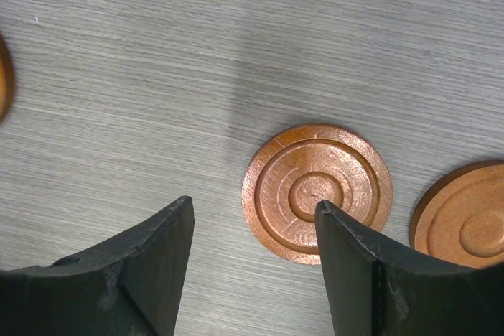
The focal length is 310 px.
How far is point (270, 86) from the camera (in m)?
0.217
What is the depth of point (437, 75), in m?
0.207
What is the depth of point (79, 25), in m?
0.214
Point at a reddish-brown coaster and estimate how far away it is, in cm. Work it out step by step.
Pixel: (317, 164)
Opposite edges: (249, 226), (378, 154)
Apparent size = sqrt((378 - 249)^2 + (226 - 154)^2) = 148 px
Physical size: about 10.8 cm
Depth = focal length * physical size / apparent size = 310 * 10.8 / 148 = 22.6 cm
